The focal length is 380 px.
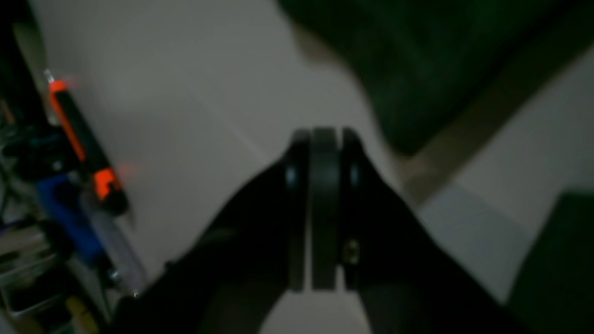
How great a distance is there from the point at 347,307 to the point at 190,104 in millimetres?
152

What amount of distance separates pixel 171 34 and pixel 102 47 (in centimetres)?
12.5

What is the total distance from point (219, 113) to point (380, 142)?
10.8cm

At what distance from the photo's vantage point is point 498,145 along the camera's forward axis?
10.8 cm

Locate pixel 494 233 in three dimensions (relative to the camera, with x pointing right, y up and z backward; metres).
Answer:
(0.065, -0.022, -0.118)

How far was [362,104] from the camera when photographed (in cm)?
14.1

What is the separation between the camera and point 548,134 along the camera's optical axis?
0.097 meters

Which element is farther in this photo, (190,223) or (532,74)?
(190,223)

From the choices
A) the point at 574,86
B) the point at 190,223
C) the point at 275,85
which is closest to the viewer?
the point at 574,86

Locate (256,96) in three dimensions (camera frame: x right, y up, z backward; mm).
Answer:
(-19, 34, -186)

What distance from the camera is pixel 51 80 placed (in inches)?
18.09

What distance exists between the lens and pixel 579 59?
3.42 inches

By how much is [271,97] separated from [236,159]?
5.6 cm

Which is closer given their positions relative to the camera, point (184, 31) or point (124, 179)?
point (184, 31)

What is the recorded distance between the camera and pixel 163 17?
22.7 cm

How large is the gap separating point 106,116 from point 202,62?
206 mm

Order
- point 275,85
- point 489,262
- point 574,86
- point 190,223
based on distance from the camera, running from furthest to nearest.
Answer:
point 190,223 > point 275,85 > point 489,262 > point 574,86

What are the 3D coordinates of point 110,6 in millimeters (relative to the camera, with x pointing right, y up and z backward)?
(-129, 111, -277)

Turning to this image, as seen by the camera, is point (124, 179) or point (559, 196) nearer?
point (559, 196)

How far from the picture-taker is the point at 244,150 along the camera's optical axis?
0.210 m

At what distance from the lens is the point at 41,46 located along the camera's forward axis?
45.4 centimetres

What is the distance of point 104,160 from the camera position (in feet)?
1.359

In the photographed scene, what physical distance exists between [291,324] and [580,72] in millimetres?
214
